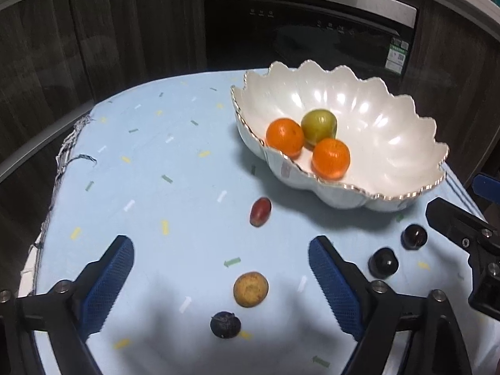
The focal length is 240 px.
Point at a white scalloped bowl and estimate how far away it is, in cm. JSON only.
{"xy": [396, 158], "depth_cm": 25.3}
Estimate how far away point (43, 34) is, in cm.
32.1
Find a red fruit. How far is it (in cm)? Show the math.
Pixel: (261, 209)
Edge pixels: (255, 226), (265, 197)
Span in pixels = √((265 − 255)² + (226 − 197)²) = 31 px
Physical span ≈ 2.9 cm
Depth = focal length × physical span ÷ span in pixels = 240 × 2.9 ÷ 31 = 22.5 cm
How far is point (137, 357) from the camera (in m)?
0.127
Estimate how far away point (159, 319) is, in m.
0.152
